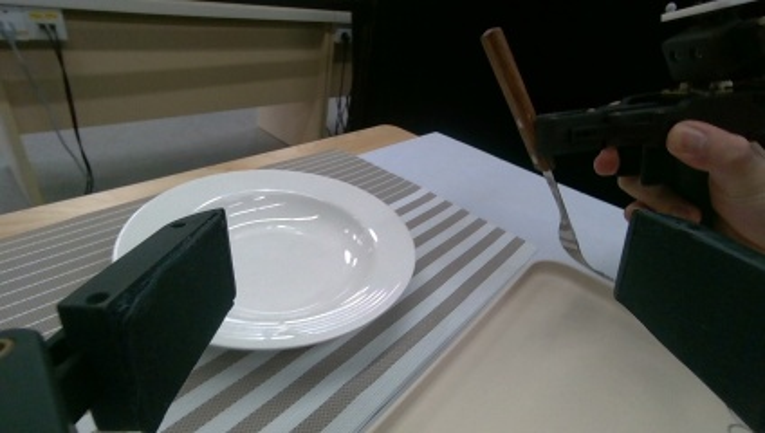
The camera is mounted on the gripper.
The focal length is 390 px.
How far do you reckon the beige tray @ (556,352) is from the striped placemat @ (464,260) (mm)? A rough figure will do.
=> Roughly 114 millimetres in a straight line.
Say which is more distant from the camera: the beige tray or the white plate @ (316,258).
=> The white plate is the farther one.
